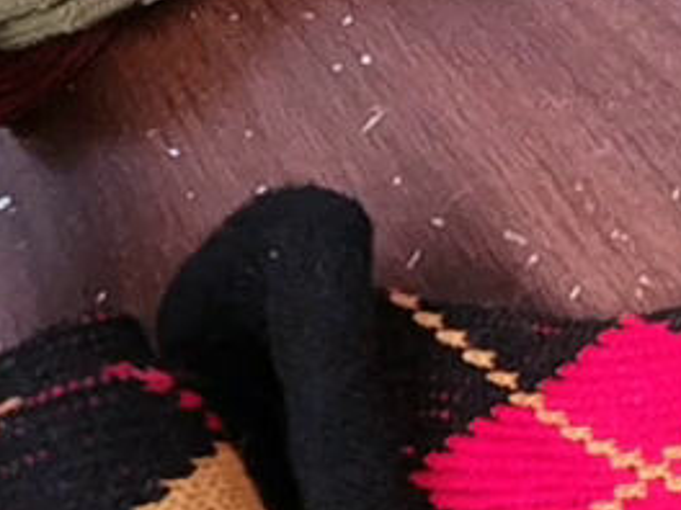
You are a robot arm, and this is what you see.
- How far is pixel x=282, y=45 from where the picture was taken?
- The distance from the camera to pixel x=282, y=45 is 14.5 cm.
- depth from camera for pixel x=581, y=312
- The depth of pixel x=581, y=312 is 11.1 cm.
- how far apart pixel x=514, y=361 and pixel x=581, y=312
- The direct distance between pixel x=514, y=361 and pixel x=581, y=312 works out to 1.5 cm.
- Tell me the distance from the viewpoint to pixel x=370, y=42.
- Relative to the camera, pixel x=370, y=42 sits at a depth of 13.9 cm.
